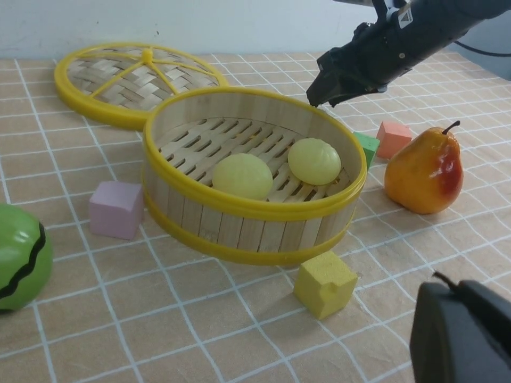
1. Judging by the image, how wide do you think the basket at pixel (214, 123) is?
19.7 cm
